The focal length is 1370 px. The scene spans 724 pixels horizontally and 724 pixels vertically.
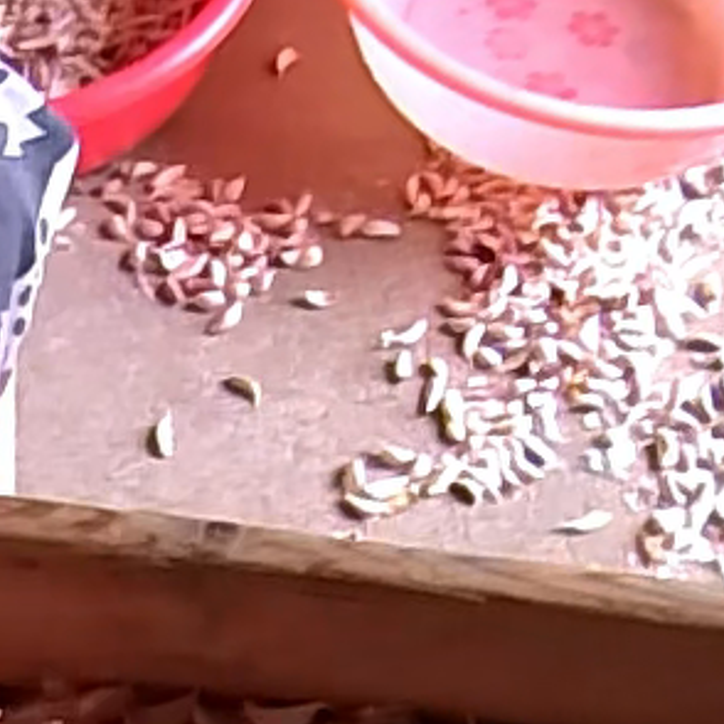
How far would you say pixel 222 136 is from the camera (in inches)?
37.86

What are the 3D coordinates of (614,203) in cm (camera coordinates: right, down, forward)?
(16.3, -10.3, 89.6)

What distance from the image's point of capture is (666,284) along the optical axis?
0.878m

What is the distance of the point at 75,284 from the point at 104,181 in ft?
0.258

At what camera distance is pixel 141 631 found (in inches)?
13.27

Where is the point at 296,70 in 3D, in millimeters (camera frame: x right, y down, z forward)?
(-45, -203, 949)

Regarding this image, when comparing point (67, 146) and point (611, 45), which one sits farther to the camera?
point (611, 45)

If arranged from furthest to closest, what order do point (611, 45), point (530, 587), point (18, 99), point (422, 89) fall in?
point (611, 45) > point (422, 89) > point (18, 99) > point (530, 587)

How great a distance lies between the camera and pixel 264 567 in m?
0.307

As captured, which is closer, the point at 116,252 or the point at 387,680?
the point at 387,680

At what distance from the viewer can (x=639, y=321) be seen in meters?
0.859

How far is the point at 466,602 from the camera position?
0.310 meters

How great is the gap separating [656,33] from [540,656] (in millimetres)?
729

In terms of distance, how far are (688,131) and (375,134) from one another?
0.218 m

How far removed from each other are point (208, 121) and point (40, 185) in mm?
621

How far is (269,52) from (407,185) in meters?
0.148

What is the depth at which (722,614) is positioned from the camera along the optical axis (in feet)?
1.013

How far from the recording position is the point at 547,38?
0.980 m

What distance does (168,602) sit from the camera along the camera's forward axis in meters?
0.319

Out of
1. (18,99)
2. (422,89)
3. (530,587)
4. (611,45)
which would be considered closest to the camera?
(530,587)

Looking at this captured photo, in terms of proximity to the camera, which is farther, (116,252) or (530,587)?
(116,252)

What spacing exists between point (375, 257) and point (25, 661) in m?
0.541

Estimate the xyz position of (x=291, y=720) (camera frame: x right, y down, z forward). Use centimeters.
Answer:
(-1.9, 9.6, 37.1)
